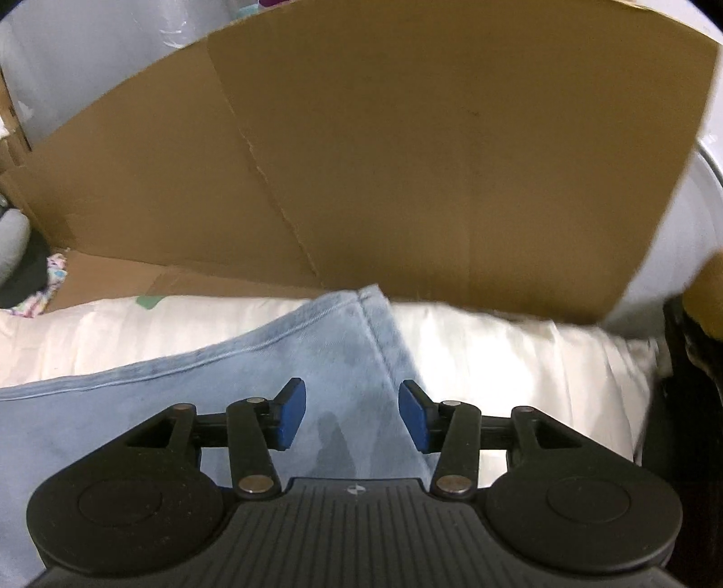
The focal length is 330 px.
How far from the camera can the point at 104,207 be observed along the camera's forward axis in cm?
31.9

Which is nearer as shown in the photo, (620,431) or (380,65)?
(380,65)

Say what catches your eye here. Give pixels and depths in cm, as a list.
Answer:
- cardboard wall (452, 158): 14.6 cm

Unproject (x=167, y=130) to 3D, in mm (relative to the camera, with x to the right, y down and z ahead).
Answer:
(-149, -134, 206)

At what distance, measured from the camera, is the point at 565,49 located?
0.268 ft

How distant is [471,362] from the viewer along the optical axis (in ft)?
0.60

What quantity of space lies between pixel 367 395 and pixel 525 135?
0.519 feet

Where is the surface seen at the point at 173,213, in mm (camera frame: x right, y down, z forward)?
(-178, -85, 280)

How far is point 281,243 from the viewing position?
0.835 feet

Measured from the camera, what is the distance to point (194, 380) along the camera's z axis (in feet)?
0.72

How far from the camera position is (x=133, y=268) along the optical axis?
1.234ft

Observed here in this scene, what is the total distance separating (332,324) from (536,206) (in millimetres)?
146

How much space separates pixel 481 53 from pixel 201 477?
0.522 feet

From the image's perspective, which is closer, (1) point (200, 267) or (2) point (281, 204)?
(2) point (281, 204)

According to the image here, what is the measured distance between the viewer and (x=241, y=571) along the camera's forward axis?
3.4 centimetres

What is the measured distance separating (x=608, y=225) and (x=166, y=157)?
0.32 meters

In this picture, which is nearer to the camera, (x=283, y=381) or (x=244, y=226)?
(x=283, y=381)

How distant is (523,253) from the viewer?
0.580 feet
